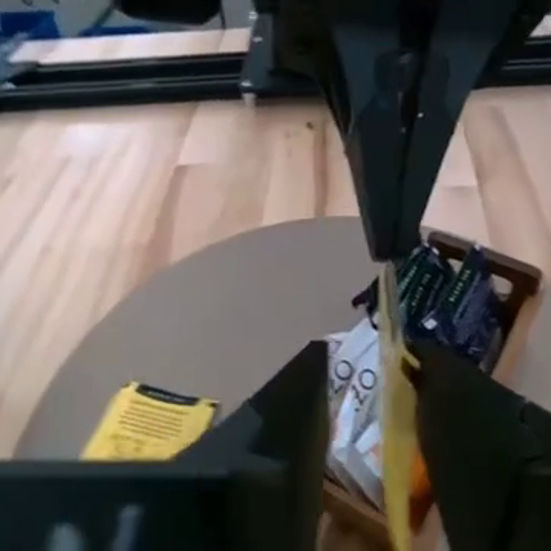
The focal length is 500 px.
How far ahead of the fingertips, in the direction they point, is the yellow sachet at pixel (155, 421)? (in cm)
15 cm
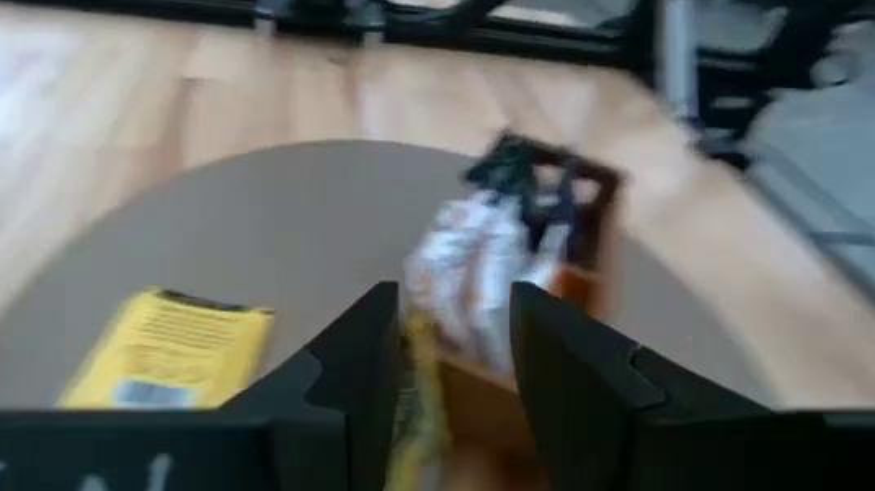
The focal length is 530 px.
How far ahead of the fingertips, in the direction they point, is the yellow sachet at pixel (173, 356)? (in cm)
10 cm
